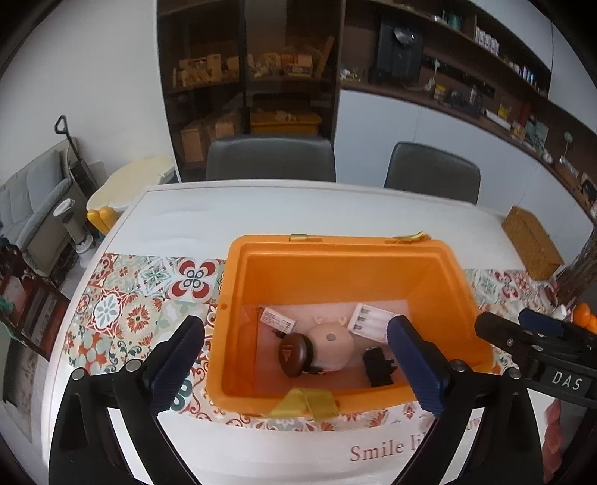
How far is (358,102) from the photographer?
2.628 ft

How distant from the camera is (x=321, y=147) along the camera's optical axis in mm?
596

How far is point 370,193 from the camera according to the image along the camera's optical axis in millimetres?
614

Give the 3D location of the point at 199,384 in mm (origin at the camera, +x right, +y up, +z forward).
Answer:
(-142, -191, 277)

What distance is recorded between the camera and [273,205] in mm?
556

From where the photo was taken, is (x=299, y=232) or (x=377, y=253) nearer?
(x=377, y=253)

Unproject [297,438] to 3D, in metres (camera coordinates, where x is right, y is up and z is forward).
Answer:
(0.002, -0.248, 0.234)

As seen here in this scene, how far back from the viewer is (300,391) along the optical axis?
152 millimetres

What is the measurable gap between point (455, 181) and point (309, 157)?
50.7cm

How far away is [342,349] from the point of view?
281mm

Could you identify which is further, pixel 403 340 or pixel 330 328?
pixel 330 328

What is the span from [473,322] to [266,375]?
27.8 cm

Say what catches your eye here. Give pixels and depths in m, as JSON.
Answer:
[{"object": "orange plastic bin", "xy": [336, 257], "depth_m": 0.279}]

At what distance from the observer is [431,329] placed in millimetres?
285

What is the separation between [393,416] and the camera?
0.25 meters

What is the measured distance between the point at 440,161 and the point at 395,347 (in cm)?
73.9

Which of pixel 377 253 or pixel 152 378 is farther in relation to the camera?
pixel 377 253

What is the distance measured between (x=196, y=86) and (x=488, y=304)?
138.5cm
